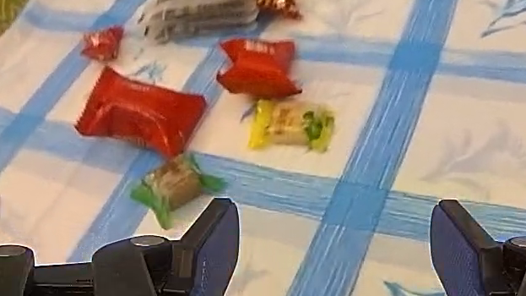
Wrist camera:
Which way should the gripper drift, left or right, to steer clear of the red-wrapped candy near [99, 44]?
right
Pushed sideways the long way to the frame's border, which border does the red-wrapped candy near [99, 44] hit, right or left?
right
